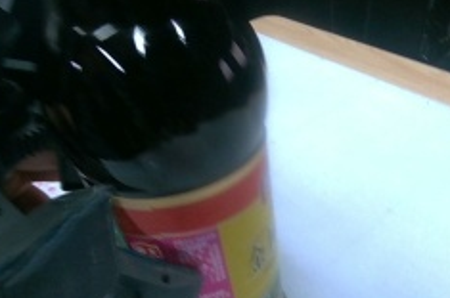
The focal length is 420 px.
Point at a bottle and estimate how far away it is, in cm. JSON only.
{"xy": [157, 100], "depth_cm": 10.0}
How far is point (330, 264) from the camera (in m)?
0.257
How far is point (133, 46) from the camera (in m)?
0.097
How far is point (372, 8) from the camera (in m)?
1.363
